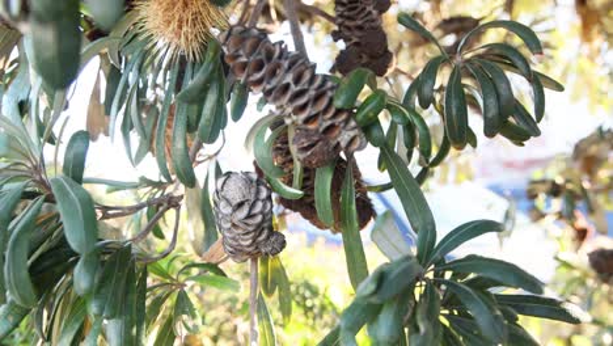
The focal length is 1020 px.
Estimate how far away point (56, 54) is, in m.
0.54
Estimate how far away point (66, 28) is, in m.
0.54
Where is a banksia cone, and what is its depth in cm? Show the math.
Pixel: (294, 95)
Endpoints: (231, 28), (350, 153)
Size in pixels = √((350 − 231)² + (153 − 28)²) = 173 px
True size ≈ 12.7 cm
Depth = focal length × true size ÷ size in pixels = 1020 × 12.7 ÷ 173 = 74.9 cm
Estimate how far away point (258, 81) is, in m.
0.75
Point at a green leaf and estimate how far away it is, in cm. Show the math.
Pixel: (351, 231)
Endpoints: (349, 163), (356, 286)
Size in pixels = √((356 − 349)² + (286 − 163)²) = 123 px
True size ≈ 9.4 cm
Depth = focal length × true size ÷ size in pixels = 1020 × 9.4 ÷ 123 = 78.0 cm
